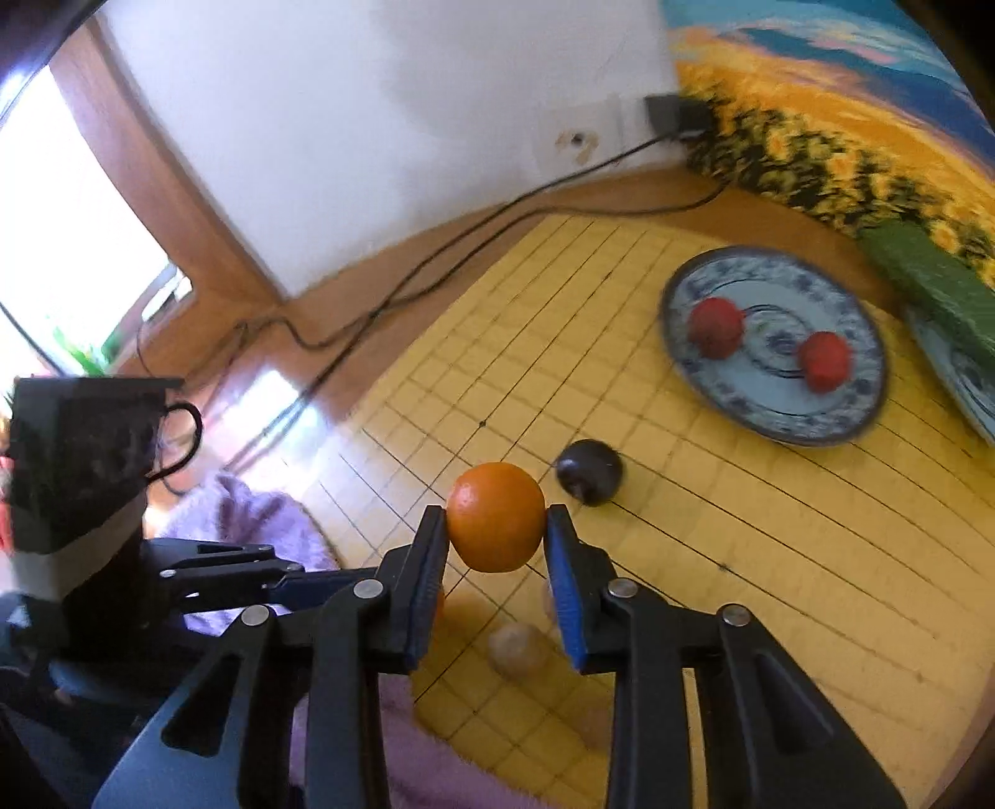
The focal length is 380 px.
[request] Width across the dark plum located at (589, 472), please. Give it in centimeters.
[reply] 2.9 centimeters
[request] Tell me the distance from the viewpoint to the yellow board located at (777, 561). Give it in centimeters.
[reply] 12.2 centimeters
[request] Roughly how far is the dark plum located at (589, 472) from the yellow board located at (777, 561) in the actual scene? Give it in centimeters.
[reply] 9.5 centimeters
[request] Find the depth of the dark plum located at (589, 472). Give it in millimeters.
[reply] 148 millimeters
